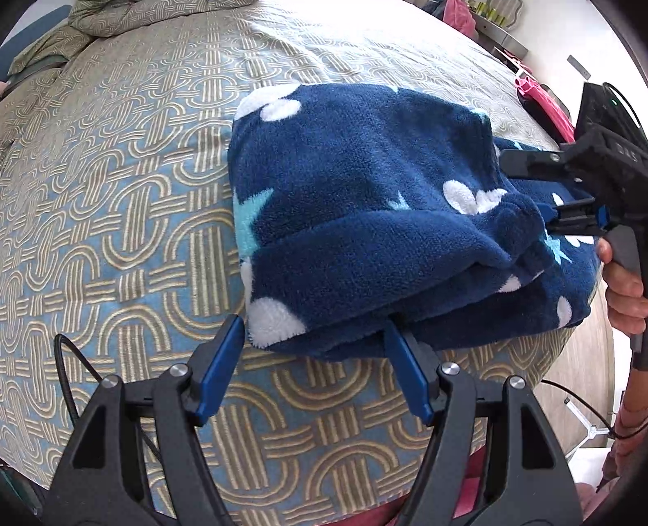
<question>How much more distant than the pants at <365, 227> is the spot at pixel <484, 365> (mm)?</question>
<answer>56</answer>
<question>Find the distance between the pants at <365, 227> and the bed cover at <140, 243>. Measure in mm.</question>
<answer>162</answer>
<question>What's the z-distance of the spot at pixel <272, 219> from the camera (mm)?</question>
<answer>116</answer>
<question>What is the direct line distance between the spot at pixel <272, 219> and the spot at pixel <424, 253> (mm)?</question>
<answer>69</answer>
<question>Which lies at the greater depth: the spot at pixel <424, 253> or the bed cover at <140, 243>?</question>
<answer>bed cover at <140, 243></answer>
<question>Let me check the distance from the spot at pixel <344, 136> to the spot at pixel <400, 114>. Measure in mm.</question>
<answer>62</answer>
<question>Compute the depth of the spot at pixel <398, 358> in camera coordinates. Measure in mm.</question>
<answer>95</answer>
